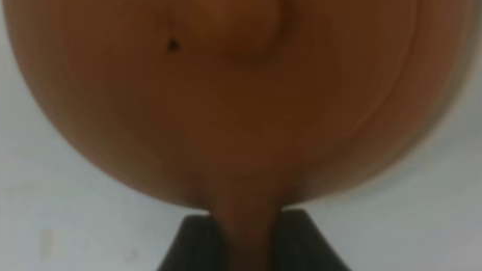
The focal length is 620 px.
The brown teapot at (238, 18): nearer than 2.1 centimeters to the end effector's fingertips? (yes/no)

no

